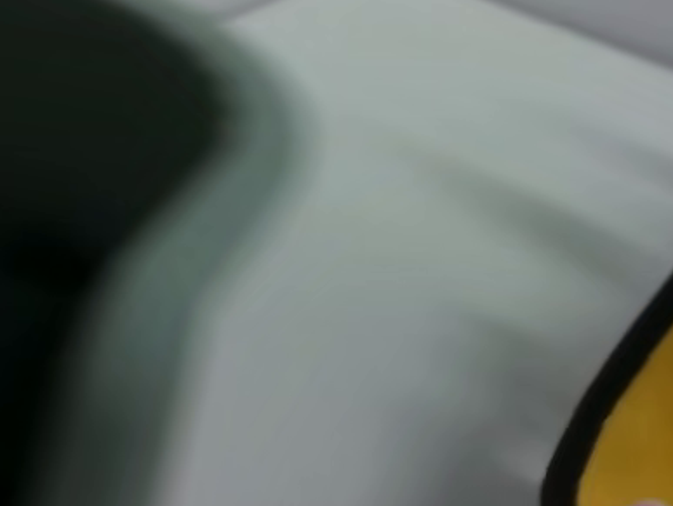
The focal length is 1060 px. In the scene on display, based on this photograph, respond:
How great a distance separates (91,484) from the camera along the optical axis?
3.99 inches

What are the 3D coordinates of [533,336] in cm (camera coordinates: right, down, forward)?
(8.4, 3.6, 45.2)

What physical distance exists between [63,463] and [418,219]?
414 millimetres

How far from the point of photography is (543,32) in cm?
78.4

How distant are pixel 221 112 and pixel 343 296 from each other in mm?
298

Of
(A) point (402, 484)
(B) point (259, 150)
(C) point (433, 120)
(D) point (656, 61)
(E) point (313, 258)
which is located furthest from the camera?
(D) point (656, 61)

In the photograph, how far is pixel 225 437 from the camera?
35.8cm

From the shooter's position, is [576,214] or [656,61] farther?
[656,61]

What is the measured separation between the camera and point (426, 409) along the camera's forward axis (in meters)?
0.396

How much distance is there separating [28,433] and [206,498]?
20.8 centimetres

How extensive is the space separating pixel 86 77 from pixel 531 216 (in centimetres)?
39.5

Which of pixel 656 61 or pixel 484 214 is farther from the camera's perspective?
pixel 656 61

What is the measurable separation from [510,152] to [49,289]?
47.2 cm

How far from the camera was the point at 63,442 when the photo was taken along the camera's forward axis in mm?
101

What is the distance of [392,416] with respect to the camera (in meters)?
0.387

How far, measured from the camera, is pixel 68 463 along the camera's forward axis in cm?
10.1

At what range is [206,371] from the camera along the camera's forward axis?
0.383 m

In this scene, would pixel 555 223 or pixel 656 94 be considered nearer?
pixel 555 223

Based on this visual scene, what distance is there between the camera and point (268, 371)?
1.284 feet

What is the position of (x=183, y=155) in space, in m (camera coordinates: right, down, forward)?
(-0.023, -0.015, 0.159)

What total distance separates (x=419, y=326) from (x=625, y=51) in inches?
17.21

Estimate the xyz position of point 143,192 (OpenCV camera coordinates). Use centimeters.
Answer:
(-3.1, -1.0, 17.1)

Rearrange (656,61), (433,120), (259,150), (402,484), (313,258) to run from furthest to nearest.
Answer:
(656,61)
(433,120)
(313,258)
(402,484)
(259,150)
